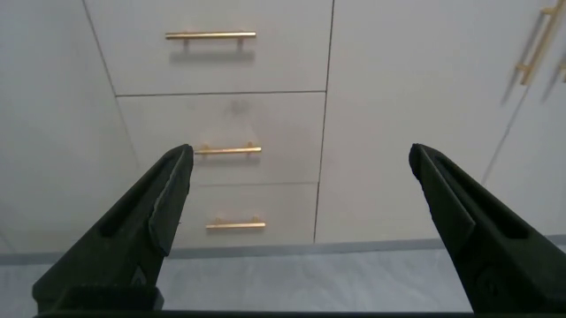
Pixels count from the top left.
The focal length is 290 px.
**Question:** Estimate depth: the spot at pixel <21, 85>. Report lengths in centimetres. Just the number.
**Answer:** 52.6

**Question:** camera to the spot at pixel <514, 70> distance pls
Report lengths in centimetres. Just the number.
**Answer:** 57.2

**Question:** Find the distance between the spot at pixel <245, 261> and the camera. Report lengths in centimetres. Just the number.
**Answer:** 88.3

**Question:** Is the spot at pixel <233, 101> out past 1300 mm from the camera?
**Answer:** no

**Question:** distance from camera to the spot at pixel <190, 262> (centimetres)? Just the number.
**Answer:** 88.9

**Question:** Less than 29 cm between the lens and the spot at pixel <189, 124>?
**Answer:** no

